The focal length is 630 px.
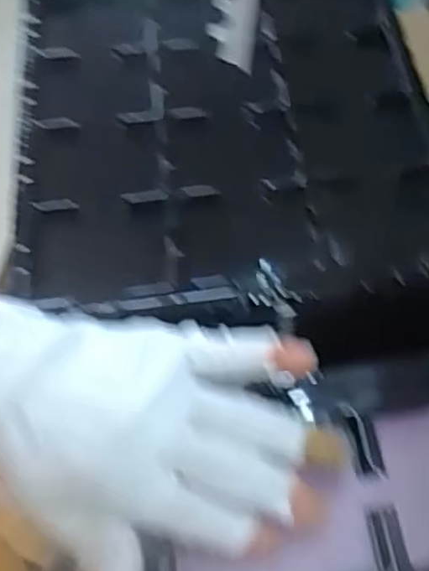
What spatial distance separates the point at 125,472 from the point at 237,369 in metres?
0.065

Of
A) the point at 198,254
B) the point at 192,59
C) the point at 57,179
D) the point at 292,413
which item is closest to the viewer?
the point at 292,413

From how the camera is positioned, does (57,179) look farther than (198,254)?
Yes

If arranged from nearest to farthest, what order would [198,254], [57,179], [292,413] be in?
[292,413]
[198,254]
[57,179]

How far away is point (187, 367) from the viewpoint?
0.912 feet

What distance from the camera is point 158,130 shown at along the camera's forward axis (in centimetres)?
51.8

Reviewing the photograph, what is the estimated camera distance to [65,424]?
0.257 metres

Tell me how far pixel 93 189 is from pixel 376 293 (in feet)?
0.745

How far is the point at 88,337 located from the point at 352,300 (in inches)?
7.97

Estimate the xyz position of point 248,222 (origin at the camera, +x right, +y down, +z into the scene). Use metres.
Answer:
(0.026, -0.047, 0.468)

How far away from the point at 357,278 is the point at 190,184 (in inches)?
5.85

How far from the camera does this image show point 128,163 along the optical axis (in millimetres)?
509

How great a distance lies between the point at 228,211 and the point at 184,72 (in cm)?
15.8

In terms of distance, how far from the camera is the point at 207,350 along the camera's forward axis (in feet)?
0.933

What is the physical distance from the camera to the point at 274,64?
0.555 meters

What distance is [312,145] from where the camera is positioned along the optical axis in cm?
50.1

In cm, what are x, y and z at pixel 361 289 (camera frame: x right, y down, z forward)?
(10.2, 0.3, 42.5)

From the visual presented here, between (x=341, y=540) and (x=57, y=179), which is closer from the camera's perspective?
(x=341, y=540)

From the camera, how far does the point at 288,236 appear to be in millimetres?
459

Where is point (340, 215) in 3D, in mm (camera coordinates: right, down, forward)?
(95, -53, 462)

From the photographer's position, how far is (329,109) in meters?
0.517

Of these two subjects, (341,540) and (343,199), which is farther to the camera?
(343,199)

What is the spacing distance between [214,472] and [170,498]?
0.80 inches
